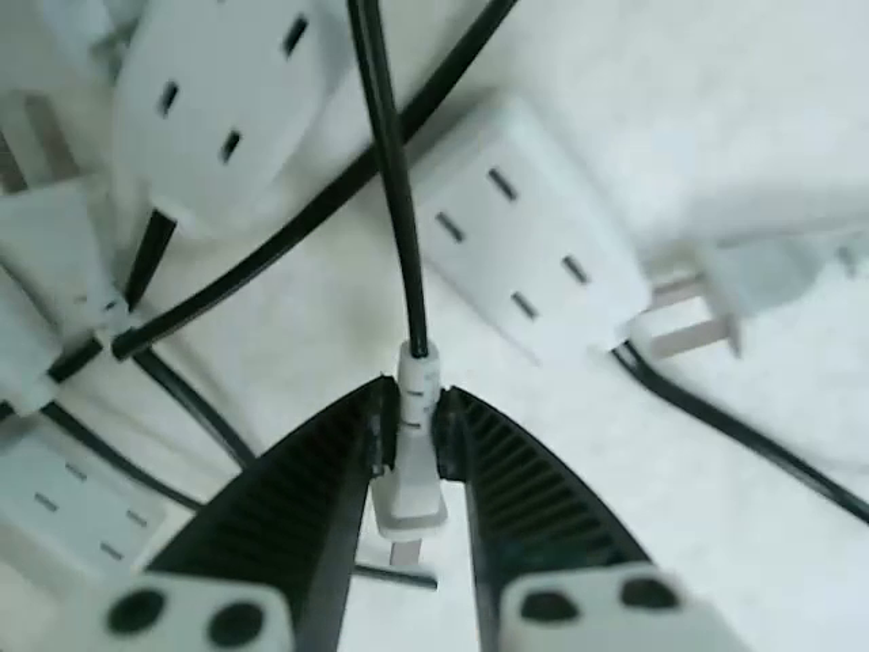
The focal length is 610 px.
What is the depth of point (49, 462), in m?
0.17
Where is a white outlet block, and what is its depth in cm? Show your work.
Position in the image: (518, 227)
Edges: (467, 299), (593, 183)
Apparent span = √((593 - 467)² + (299 - 183)²) = 171 px
True span ≈ 3.4 cm
Depth = focal length · true span / apparent span = 610 · 3.4 / 171 = 12.1 cm
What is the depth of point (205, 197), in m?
0.12
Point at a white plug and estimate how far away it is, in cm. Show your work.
Position in the image: (224, 82)
Edges: (114, 116), (317, 116)
Apparent span = 317 - 114 = 203 px
True span ≈ 3.8 cm
Depth = focal length · true span / apparent span = 610 · 3.8 / 203 = 11.4 cm
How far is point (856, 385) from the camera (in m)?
0.15
